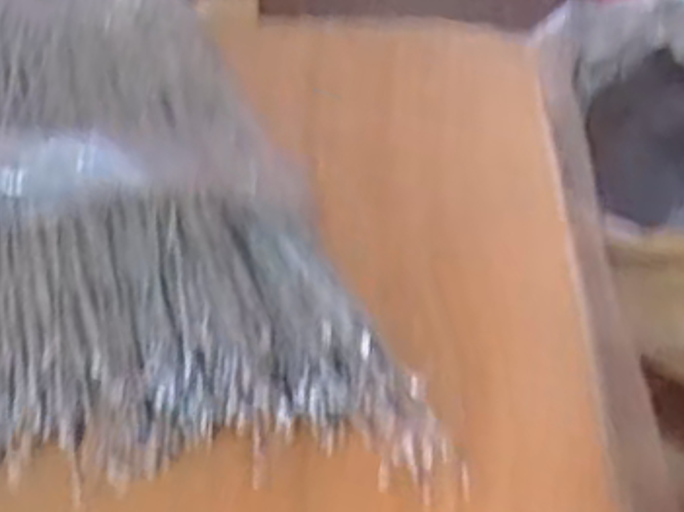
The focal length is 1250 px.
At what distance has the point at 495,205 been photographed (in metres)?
0.410

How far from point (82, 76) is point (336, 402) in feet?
0.500

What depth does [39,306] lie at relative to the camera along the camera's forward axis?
34.6 centimetres

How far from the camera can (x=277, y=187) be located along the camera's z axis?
39.3cm

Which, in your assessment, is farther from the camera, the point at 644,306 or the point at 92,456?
the point at 644,306

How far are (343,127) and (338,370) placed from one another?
0.394 feet

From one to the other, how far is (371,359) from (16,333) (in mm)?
97

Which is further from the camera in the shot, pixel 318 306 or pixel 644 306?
pixel 644 306

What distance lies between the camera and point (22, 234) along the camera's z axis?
14.04 inches

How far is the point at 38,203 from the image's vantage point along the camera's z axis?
1.181 feet

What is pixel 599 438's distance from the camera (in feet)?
1.144

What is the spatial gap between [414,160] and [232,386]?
0.410 ft

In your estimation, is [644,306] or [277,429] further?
[644,306]

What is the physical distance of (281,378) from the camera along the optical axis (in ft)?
1.118

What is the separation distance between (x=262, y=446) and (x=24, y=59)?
0.167 meters

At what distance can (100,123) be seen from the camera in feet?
1.313

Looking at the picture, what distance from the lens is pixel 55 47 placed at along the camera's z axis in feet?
1.377

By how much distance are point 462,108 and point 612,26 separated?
0.253 metres

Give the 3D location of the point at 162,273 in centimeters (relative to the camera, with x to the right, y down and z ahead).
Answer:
(-5.2, 0.5, 36.2)

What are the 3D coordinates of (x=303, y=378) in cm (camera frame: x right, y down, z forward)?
(-1.1, 3.3, 33.9)

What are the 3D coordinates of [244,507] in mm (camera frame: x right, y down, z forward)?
(-25, 63, 319)
